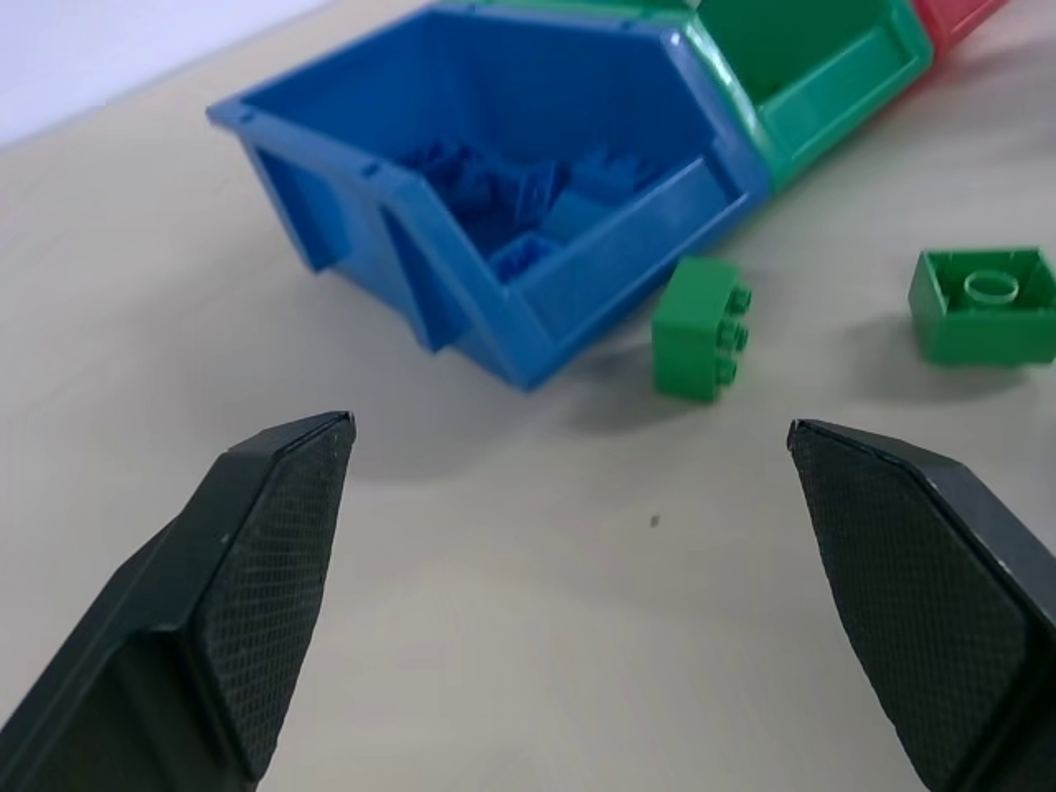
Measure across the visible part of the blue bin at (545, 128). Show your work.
Physical span ~ 16.5 cm
Edge pixels: (340, 268), (690, 31)
Span in pixels = sqrt((690 - 340)**2 + (268 - 31)**2) = 423 px
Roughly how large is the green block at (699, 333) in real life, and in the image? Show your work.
Physical span ~ 4.4 cm
Edge pixels: (694, 400), (706, 258)
Span in pixels = sqrt((706 - 694)**2 + (400 - 258)**2) = 143 px
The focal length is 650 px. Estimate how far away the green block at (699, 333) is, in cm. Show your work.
Depth = focal length * physical span / span in pixels = 650 * 4.4 / 143 = 20.0 cm
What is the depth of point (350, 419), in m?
0.102
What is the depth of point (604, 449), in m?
0.201
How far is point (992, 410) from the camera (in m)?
0.180
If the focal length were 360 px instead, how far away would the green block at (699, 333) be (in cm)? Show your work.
Depth = focal length * physical span / span in pixels = 360 * 4.4 / 143 = 11.1 cm
